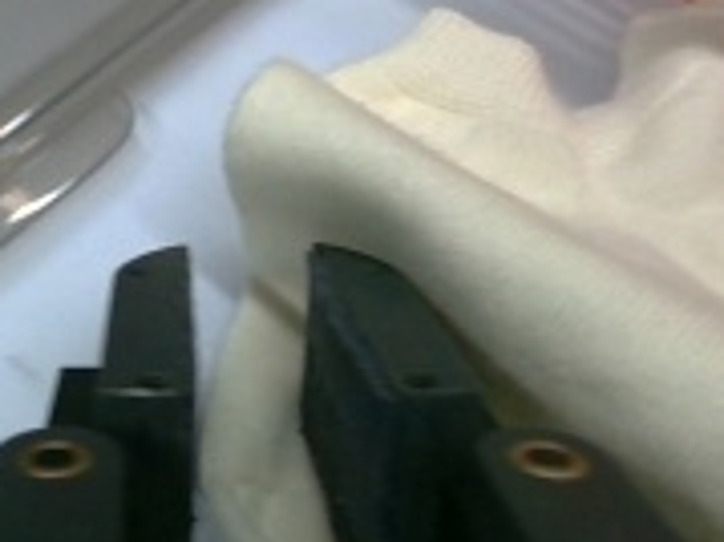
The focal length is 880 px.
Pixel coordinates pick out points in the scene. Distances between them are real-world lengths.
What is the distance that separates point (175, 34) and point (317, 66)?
0.024 meters

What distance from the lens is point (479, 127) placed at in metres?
0.107

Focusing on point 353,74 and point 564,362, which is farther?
point 353,74

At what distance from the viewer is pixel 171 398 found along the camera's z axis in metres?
0.073

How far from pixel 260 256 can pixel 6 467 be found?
0.139ft

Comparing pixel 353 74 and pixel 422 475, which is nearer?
pixel 422 475

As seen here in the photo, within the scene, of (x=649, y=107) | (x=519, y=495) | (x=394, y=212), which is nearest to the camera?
(x=519, y=495)

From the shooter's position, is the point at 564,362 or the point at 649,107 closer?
the point at 564,362

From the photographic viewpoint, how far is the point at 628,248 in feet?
0.330

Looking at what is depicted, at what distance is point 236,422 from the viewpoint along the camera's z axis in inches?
3.59

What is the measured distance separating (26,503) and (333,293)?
0.039m

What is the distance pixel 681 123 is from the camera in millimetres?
108

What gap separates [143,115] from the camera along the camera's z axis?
13.1cm

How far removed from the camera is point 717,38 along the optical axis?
110mm

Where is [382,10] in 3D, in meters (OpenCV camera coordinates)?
(0.003, -0.042, 0.145)

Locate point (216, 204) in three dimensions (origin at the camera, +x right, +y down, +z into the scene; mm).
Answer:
(-21, -10, 124)

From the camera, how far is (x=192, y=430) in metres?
0.075

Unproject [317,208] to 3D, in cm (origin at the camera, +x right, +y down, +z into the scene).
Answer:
(-0.5, -0.7, 9.4)

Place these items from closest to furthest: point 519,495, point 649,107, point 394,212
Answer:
point 519,495 → point 394,212 → point 649,107

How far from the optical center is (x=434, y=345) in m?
0.082

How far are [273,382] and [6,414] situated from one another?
3.8 cm

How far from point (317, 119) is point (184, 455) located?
3.7 centimetres
